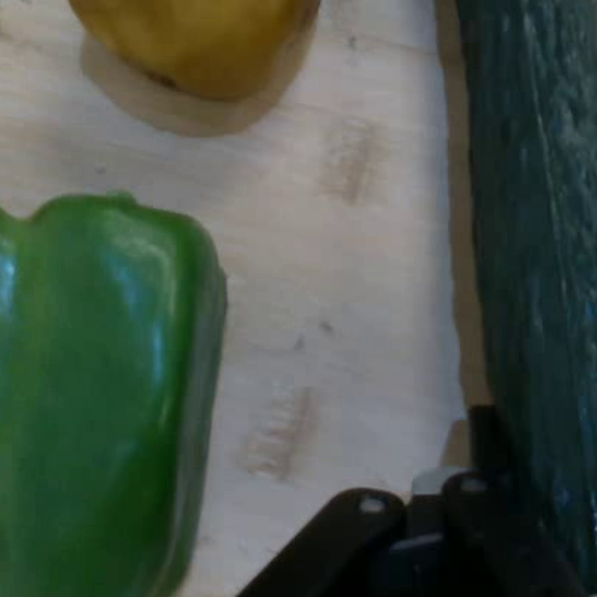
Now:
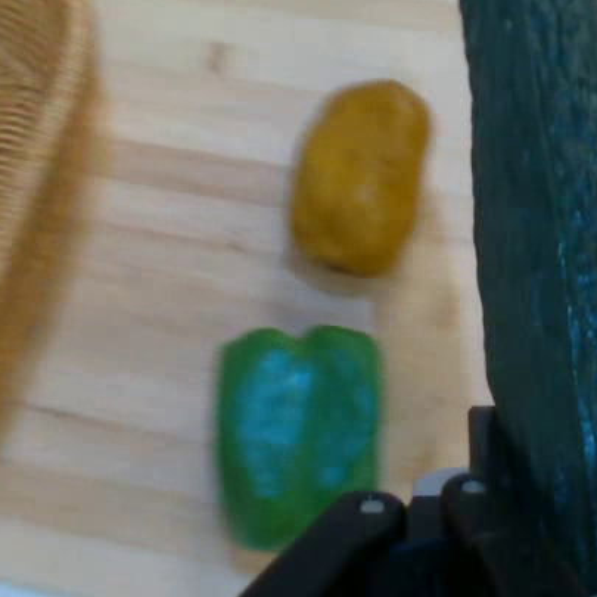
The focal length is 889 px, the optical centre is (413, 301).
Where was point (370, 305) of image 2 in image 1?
[232, 155]
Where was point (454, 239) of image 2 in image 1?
[393, 46]
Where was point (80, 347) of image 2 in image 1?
out of view
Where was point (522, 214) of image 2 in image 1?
moved
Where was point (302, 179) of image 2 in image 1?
out of view
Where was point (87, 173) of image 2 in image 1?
out of view
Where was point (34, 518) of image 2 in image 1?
out of view
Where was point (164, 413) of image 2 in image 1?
out of view
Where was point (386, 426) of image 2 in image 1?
[239, 373]
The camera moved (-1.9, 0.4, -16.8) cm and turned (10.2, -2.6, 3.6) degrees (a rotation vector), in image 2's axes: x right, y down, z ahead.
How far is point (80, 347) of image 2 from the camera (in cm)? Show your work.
Match in image 1: out of view, so can't triangulate
Estimated depth ≈ 40.0 cm
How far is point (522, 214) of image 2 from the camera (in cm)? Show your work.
Match in image 1: it moved, so can't triangulate
Estimated depth ≈ 16.3 cm
